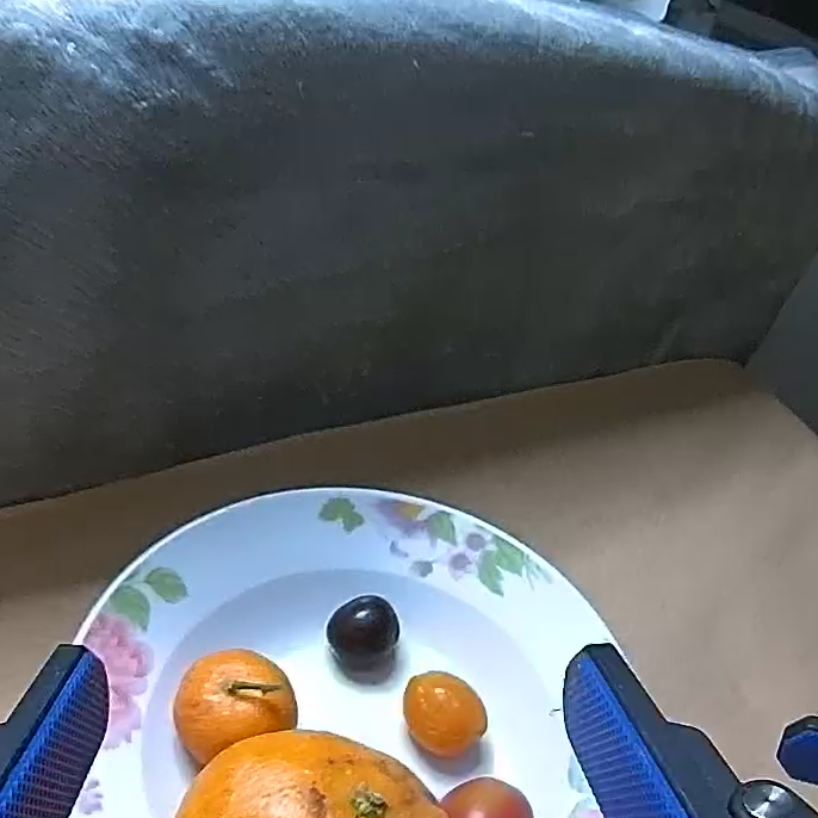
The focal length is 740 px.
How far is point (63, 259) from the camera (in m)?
0.187
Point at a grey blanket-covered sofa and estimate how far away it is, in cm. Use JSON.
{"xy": [113, 205], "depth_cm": 18.5}
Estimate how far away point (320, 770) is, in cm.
15.5
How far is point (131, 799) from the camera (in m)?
0.183
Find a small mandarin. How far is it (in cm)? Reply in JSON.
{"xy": [233, 702], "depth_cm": 19.5}
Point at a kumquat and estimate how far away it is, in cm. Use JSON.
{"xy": [444, 714], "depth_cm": 21.3}
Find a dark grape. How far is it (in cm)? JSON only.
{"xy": [364, 631], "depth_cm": 23.1}
